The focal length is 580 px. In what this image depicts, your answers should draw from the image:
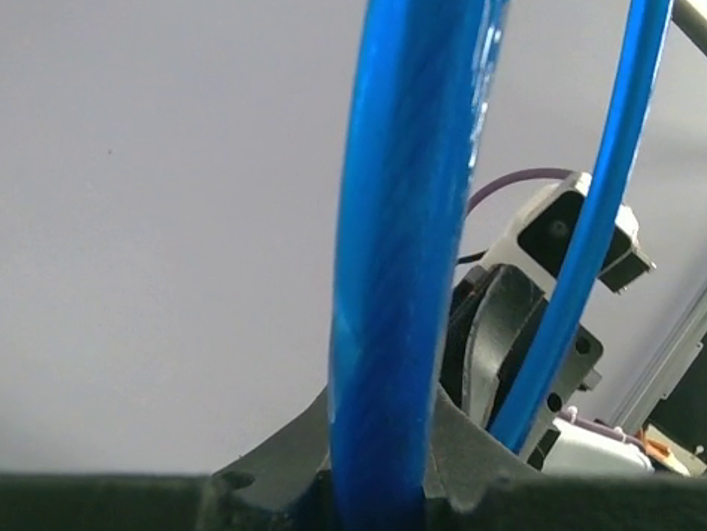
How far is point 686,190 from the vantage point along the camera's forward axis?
0.792 metres

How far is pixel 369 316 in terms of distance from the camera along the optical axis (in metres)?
0.064

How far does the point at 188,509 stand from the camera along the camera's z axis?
0.033 meters

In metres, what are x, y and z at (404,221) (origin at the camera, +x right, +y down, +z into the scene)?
(0.005, -0.005, 0.061)

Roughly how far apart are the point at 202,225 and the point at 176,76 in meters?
0.177

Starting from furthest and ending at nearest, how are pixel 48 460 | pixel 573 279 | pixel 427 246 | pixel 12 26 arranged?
pixel 48 460 → pixel 12 26 → pixel 573 279 → pixel 427 246

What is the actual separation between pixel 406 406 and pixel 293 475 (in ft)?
0.062

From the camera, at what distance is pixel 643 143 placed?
2.540 feet

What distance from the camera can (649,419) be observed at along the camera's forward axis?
0.892 metres

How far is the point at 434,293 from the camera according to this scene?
65mm

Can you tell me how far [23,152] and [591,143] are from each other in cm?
70.2

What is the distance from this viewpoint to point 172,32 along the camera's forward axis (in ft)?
2.307

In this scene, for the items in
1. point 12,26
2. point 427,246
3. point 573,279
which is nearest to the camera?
point 427,246

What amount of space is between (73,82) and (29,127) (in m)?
0.073

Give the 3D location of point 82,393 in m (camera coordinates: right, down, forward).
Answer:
(-0.337, 0.160, 0.740)

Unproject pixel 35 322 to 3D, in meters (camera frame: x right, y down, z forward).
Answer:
(-0.384, 0.070, 0.724)

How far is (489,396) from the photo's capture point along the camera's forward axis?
0.694 feet

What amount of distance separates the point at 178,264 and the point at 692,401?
811 millimetres

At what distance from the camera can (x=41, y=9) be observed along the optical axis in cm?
68.6

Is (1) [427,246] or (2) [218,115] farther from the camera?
(2) [218,115]

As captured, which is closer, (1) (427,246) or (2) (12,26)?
(1) (427,246)

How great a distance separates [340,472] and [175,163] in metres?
0.698

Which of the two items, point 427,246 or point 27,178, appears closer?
point 427,246
